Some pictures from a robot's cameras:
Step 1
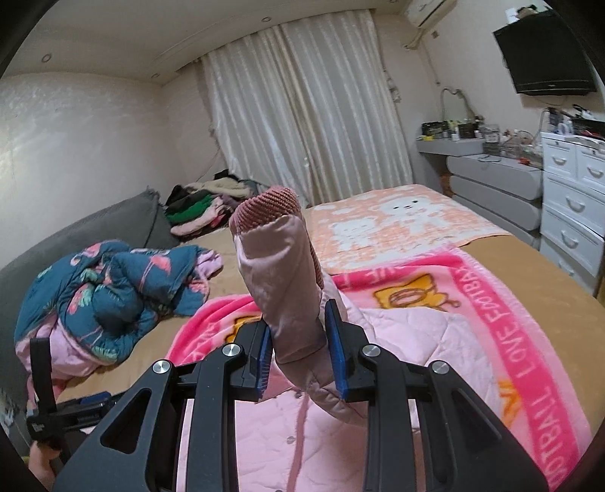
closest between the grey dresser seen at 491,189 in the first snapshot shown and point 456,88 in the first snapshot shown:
The grey dresser seen at 491,189 in the first snapshot shown
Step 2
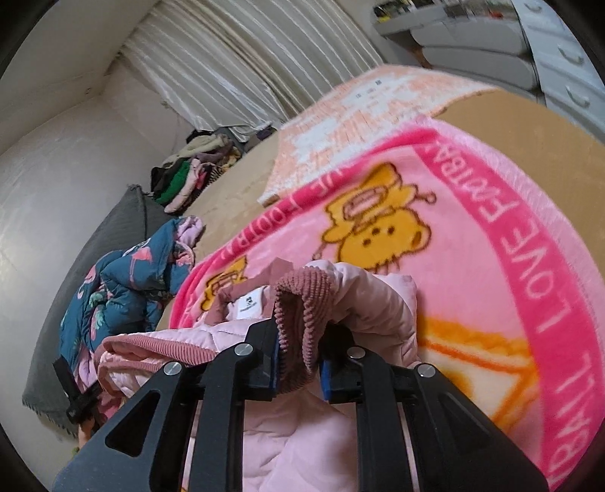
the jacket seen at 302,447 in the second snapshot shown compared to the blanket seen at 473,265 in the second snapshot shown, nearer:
The jacket
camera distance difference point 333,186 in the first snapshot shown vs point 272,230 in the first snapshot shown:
8.3 feet
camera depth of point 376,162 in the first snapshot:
8.2 feet
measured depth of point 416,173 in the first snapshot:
8.1 feet
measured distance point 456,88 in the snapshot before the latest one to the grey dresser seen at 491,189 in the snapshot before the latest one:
4.2 feet
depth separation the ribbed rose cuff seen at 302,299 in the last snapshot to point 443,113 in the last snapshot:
1.0 feet
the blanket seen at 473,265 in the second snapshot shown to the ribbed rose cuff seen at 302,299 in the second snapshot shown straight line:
0.8 feet
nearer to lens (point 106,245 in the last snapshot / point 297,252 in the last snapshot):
Point 297,252 in the last snapshot
